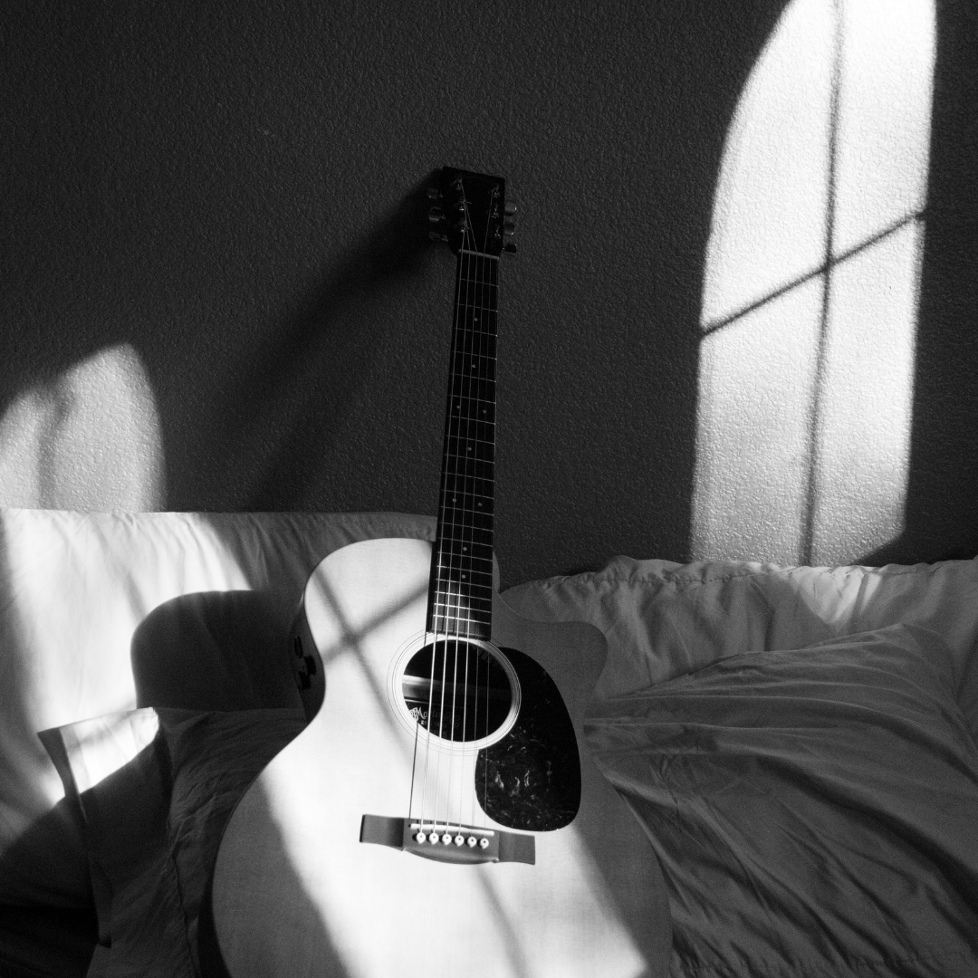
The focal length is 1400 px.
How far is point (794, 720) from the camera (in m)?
1.353
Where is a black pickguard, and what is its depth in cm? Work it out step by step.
Position in the image: (532, 758)
Edge pixels: (528, 830), (536, 664)
Size in the image = sqrt((536 - 528)^2 + (830 - 664)^2) = 166 px
Physical size: about 14.7 cm
Distance = focal length * physical size / size in the image = 1400 * 14.7 / 166 = 124.0 cm
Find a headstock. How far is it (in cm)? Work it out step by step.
Position in the image: (472, 212)
Edge pixels: (437, 185), (515, 248)
Size in the image = sqrt((515 - 437)^2 + (248 - 185)^2) = 100 px
Physical size: about 11.2 cm
Distance = focal length * physical size / size in the image = 1400 * 11.2 / 100 = 156.8 cm
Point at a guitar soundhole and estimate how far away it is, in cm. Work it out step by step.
Position in the image: (456, 691)
Edge pixels: (407, 664), (506, 716)
Size in the image = sqrt((506 - 407)^2 + (716 - 664)^2) = 112 px
Physical size: about 10.3 cm
Distance = focal length * physical size / size in the image = 1400 * 10.3 / 112 = 128.8 cm
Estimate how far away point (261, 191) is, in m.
1.594
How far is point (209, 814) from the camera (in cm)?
122.1
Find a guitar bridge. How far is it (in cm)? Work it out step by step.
Position in the image: (448, 840)
Edge pixels: (359, 829), (534, 852)
Size in the image = sqrt((534 - 359)^2 + (852 - 829)^2) = 177 px
Physical size: about 14.4 cm
Distance = focal length * physical size / size in the image = 1400 * 14.4 / 177 = 113.9 cm
